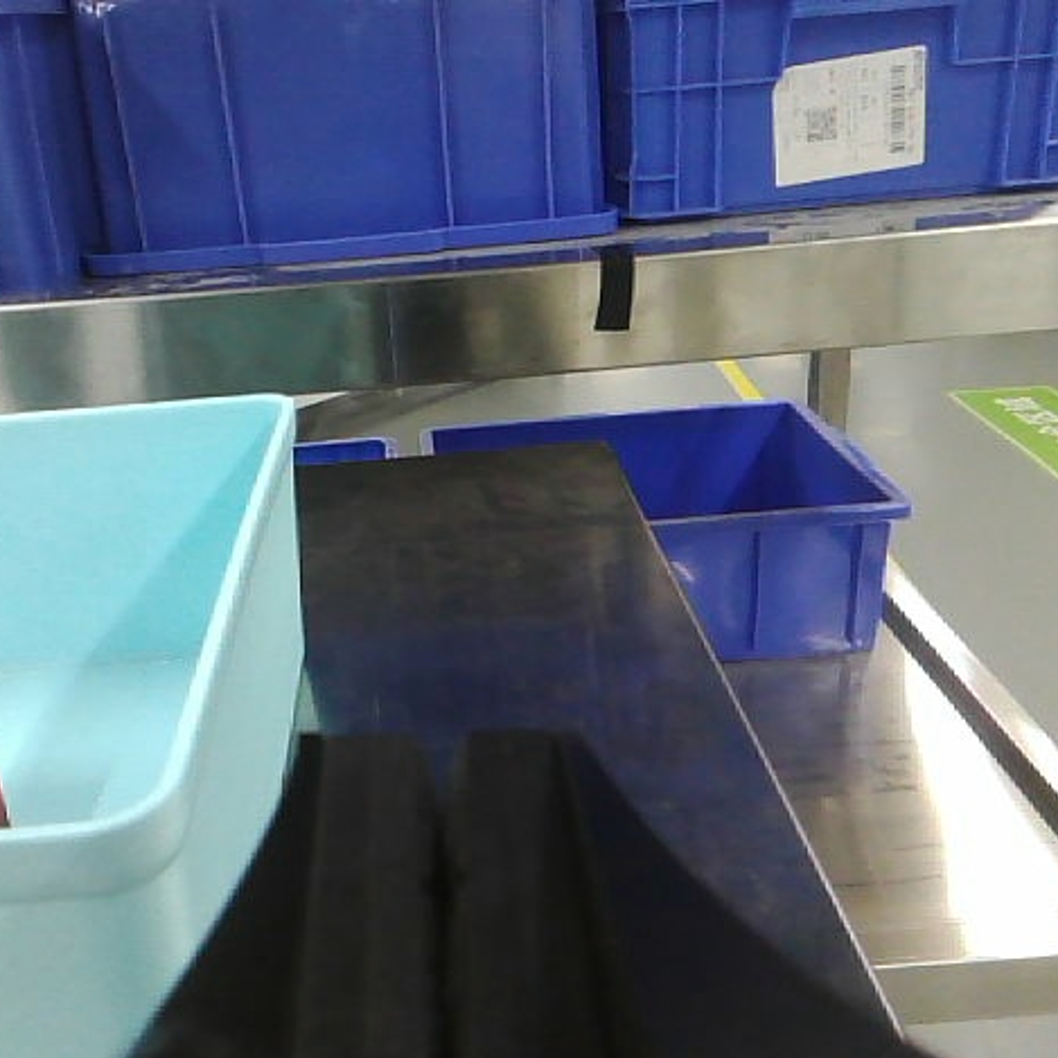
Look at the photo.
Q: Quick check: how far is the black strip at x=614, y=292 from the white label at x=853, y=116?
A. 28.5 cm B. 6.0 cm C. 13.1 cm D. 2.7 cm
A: A.
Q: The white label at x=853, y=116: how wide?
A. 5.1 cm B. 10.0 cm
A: B.
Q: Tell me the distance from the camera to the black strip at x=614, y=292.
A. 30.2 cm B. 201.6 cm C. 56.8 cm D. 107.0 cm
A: C.
